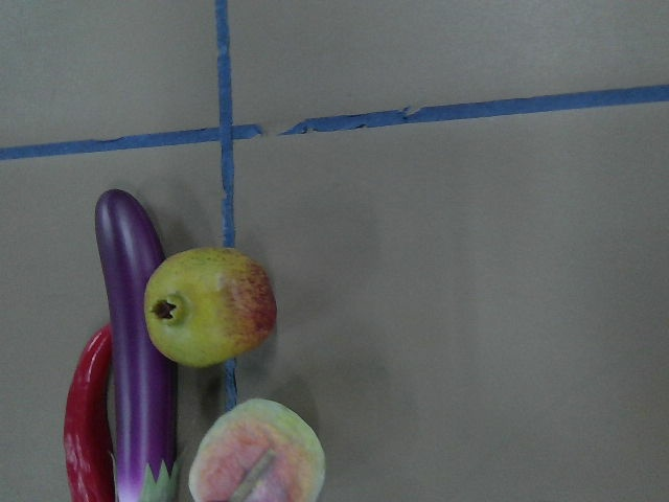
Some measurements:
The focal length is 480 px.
**Question:** camera to the spot at pixel [392, 92] distance pls
Answer in mm.
**Answer:** 320 millimeters.

**Question:** Camera distance of the spot at pixel [279, 296]? Answer in mm.
**Answer:** 333 millimeters.

**Question:** distance the spot at pixel [543, 207] and the spot at pixel [322, 232]
Answer in mm.
**Answer:** 141 millimeters.

**Question:** From where this photo was taken, how far away is the spot at pixel [543, 207]? Answer in mm.
**Answer:** 298 millimeters.

**Question:** distance camera the spot at pixel [544, 153]
Answer in mm.
**Answer:** 299 millimeters.

